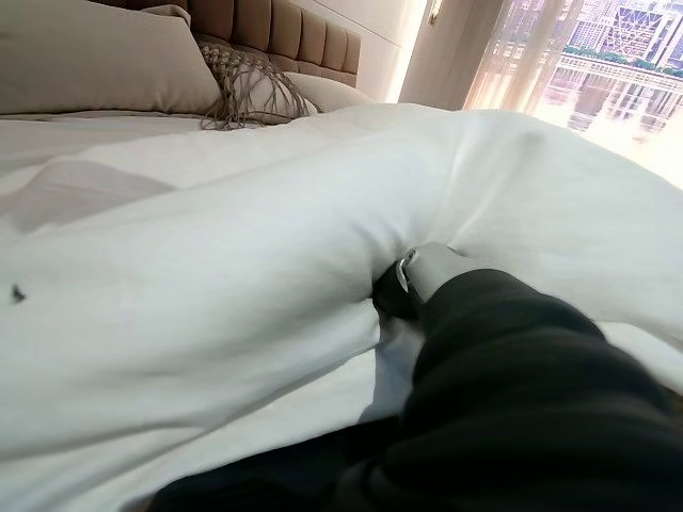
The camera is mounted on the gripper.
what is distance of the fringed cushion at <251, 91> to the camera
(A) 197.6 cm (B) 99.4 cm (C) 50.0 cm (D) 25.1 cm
B
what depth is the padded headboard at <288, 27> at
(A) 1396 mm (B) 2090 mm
A
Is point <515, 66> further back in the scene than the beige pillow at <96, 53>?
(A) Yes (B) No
A
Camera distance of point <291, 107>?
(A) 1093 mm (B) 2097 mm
A
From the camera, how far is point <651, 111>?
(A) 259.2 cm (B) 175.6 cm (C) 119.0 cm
B
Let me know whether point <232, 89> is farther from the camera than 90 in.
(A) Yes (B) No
B
